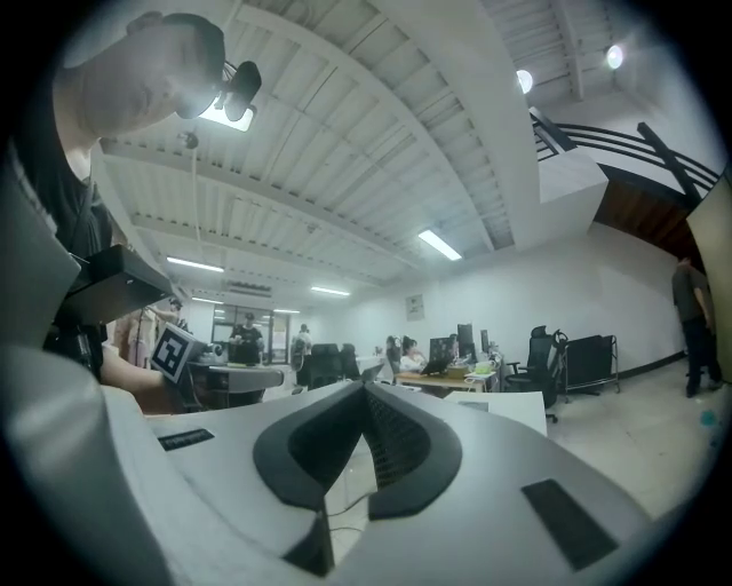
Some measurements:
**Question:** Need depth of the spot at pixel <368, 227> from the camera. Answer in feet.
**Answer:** 10.6

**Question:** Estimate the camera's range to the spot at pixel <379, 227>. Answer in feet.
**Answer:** 10.6

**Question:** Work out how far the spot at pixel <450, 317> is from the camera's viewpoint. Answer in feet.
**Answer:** 13.6

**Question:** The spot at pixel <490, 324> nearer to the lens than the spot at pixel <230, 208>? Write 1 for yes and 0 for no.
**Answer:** 0

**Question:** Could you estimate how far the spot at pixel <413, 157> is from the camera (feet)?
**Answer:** 5.9

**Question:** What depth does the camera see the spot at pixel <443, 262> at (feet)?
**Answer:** 15.0

